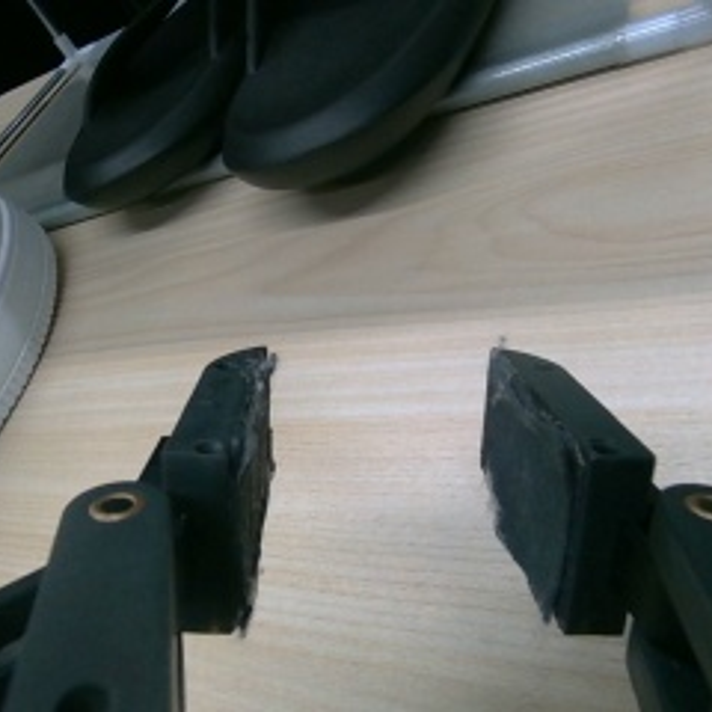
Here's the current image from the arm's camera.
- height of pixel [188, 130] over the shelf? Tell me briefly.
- Pixel [188, 130] is 2.9 cm above the shelf.
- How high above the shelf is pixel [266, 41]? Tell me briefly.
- Measured up from the shelf, pixel [266, 41] is at 3.6 cm.
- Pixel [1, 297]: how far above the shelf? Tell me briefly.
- Pixel [1, 297] is 2.4 cm above the shelf.
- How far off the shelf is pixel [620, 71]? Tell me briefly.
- Measured up from the shelf, pixel [620, 71] is at 0.0 cm.
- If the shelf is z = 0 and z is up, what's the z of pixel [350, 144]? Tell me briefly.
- Pixel [350, 144] is 2.9 cm above the shelf.
